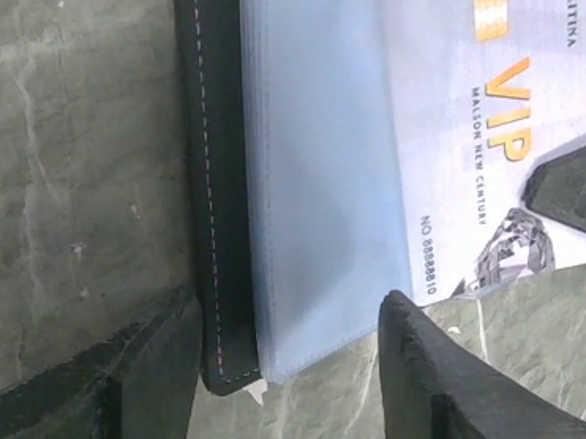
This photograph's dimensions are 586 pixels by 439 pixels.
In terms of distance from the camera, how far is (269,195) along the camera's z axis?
0.476 feet

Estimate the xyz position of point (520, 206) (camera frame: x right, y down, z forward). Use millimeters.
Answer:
(60, -4, 179)

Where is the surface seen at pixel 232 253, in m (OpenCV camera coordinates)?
(-0.013, 0.007, 0.151)

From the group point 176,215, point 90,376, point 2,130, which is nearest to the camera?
point 90,376

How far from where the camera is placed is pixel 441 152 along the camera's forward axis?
0.165 m

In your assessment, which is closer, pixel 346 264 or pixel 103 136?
pixel 103 136

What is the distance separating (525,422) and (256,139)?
82 mm

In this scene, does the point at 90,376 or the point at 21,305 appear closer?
the point at 90,376

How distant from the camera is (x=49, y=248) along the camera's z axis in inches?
5.18

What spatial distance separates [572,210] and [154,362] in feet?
0.392

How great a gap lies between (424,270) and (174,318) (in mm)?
76

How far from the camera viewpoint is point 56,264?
13.3 cm

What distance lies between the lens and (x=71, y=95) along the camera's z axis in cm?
12.5

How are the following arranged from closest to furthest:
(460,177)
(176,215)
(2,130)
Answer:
(2,130) < (176,215) < (460,177)

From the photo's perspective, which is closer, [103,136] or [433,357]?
[433,357]

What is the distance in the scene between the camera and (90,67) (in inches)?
4.93

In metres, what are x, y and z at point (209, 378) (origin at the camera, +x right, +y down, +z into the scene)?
(-0.019, 0.037, 0.160)

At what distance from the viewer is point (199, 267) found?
151 mm

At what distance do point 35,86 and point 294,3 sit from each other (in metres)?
0.050

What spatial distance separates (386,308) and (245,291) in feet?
0.118

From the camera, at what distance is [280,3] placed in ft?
0.424

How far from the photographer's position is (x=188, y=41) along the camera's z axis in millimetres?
133
